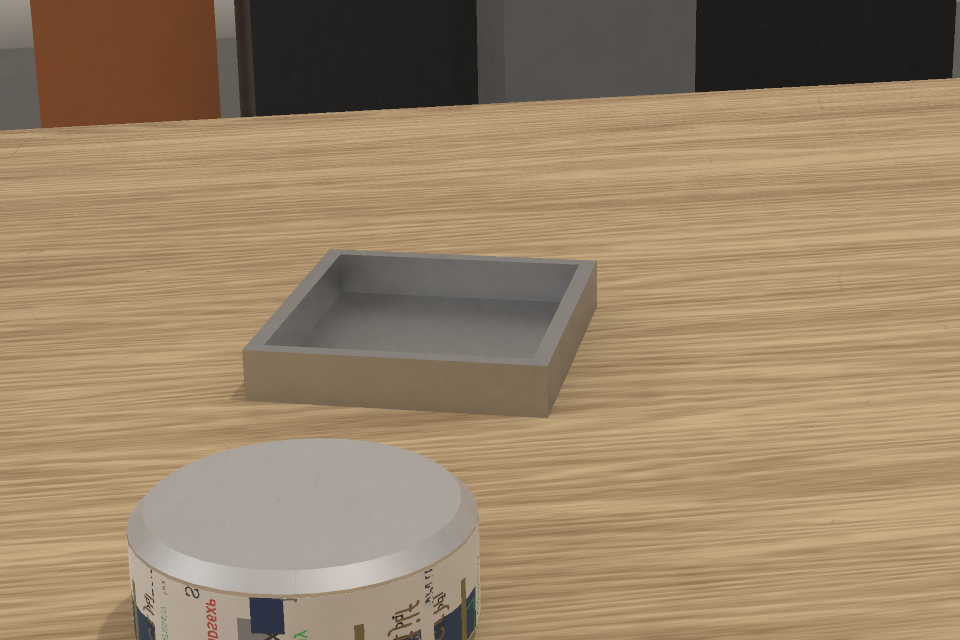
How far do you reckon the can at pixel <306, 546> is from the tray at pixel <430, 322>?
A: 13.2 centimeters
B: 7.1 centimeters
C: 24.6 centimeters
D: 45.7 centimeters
C

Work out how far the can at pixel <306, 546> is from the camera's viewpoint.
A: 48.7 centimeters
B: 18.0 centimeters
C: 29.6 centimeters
A

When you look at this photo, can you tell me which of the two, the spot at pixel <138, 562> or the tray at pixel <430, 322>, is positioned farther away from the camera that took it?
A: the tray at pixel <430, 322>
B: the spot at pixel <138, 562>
A

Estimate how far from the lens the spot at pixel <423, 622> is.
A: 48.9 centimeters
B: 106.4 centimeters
A

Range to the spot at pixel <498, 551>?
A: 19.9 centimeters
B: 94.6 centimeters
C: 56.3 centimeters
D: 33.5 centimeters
C

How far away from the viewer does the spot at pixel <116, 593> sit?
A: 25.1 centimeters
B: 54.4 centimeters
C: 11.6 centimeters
B

